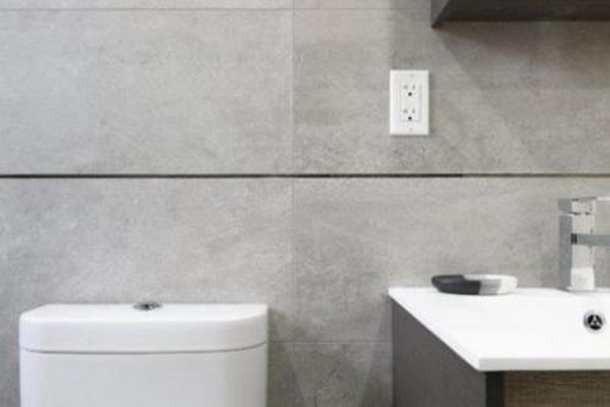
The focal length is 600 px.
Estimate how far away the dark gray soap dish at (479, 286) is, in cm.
99.3
